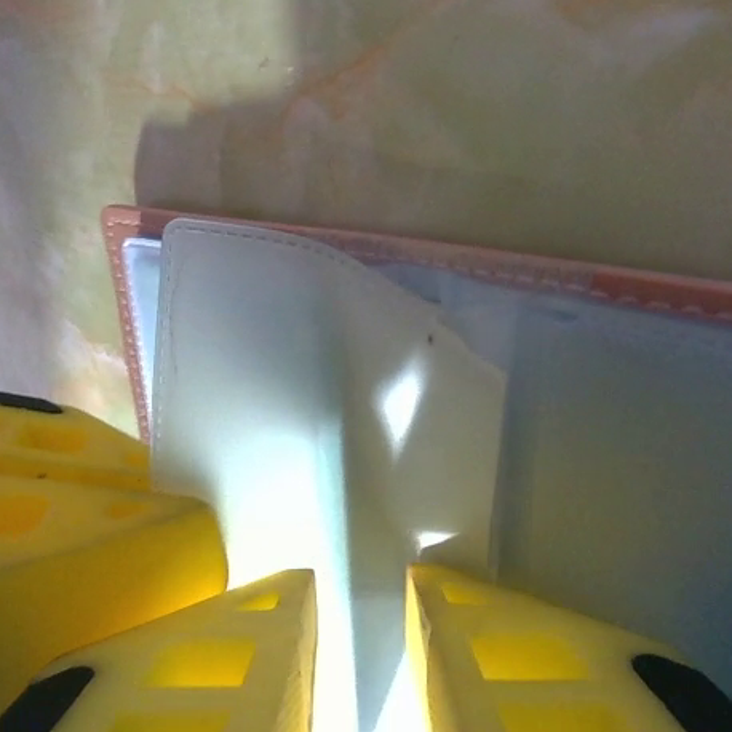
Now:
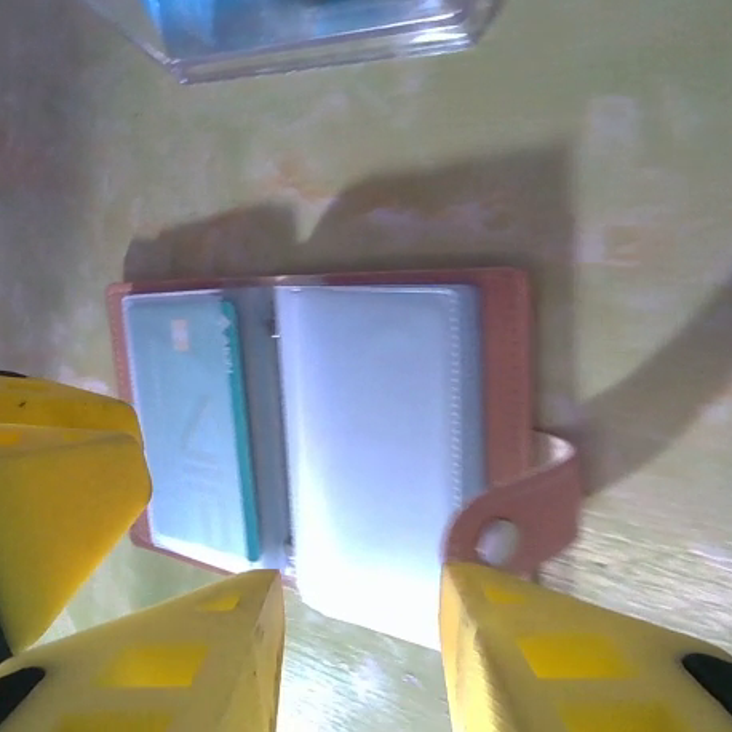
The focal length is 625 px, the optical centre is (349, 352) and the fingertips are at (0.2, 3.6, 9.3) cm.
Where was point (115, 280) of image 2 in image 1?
[123, 196]
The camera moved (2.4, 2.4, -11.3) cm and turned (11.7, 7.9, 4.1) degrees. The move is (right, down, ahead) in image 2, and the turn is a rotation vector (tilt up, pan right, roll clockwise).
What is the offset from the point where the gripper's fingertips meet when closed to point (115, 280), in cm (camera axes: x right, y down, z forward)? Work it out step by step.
Same point in image 1: (123, 196)
Lens distortion: small
Corrected for the turn = (123, 196) rotated by (-11.7, -7.9, -4.1) degrees = (21, 341)
Disparity in x = 21 - 115 = -94 px
Pixels from centre = 21 - 349 = -328 px
Depth = (focal length * move right - pixels from centre * move ahead) / disparity = (625 * 2.4 - (-328) * (-11.3)) / (-94) = (1500 - 3706.4) / (-94) = -2206.4 / (-94) = 23.5 cm
Right of the camera = (x - centre x) * depth / focal length = (115 - 349) * 23.5 / 625 = -8.8 cm
Down from the camera = (y - centre y) * depth / focal length = (280 - 352) * 23.5 / 625 = -2.7 cm
Offset = (right, down, depth) - fingertips = (-8.8, -2.7, 23.5) - (0.2, 3.6, 9.3) = (-9.0, -6.3, 14.2) cm
Between the fingers? no
